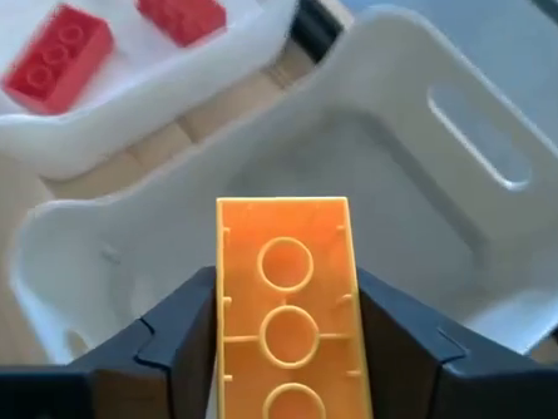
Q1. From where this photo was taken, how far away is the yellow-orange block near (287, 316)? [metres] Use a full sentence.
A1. The distance between the lens and the yellow-orange block near (287, 316) is 0.091 m.

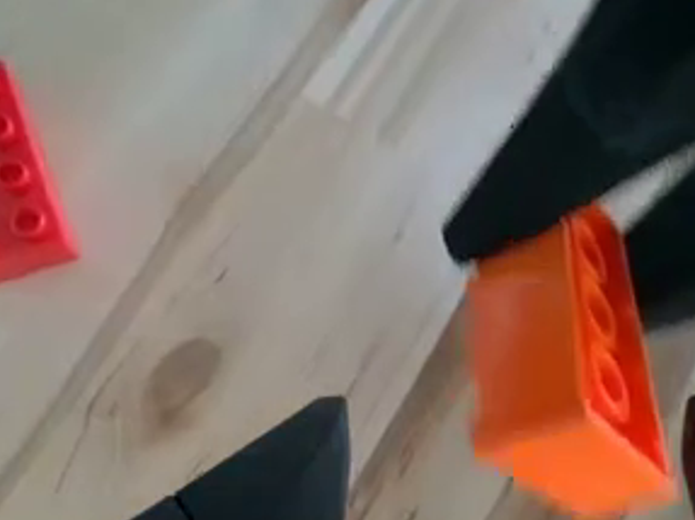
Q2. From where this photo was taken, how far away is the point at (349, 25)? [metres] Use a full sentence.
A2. The distance between the lens and the point at (349, 25) is 0.300 m.

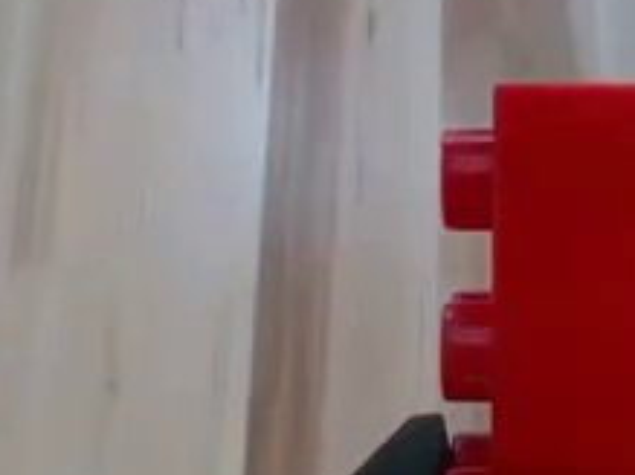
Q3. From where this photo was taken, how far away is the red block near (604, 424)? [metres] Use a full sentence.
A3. The distance between the lens and the red block near (604, 424) is 0.078 m.

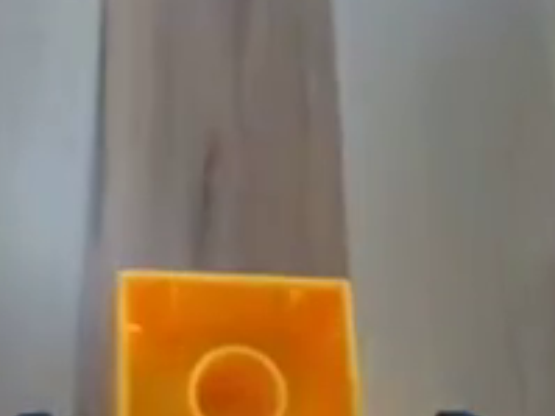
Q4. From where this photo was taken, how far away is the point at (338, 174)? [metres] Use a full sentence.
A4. The distance between the lens and the point at (338, 174) is 0.163 m.

